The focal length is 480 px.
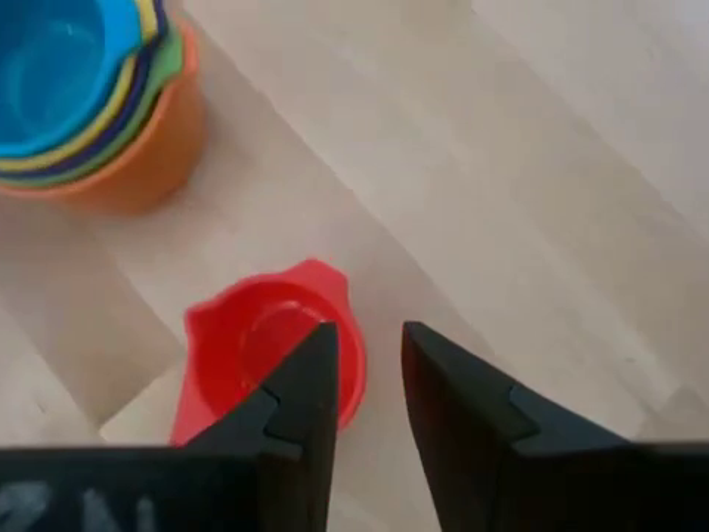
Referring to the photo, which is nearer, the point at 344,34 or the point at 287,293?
the point at 287,293

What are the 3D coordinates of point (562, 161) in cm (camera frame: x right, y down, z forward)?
(8.6, -4.4, 20.5)

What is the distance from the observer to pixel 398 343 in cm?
19.3

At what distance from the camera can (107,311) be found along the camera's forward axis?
192mm

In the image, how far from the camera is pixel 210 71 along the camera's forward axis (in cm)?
20.8

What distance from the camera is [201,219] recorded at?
19.8 cm

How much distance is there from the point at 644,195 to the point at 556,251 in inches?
1.76

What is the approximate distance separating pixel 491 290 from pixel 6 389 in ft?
0.659

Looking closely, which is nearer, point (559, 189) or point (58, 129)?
point (58, 129)

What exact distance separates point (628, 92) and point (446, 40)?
3.17 inches

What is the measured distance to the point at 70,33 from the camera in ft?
0.516

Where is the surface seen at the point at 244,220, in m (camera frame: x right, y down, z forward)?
(-0.046, -0.019, 0.199)

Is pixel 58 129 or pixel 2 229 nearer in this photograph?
pixel 58 129

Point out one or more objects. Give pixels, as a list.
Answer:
- red cup (271, 362)

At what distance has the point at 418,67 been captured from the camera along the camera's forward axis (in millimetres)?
210

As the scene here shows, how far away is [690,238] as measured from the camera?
0.661 feet

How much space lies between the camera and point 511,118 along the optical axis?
8.16 inches
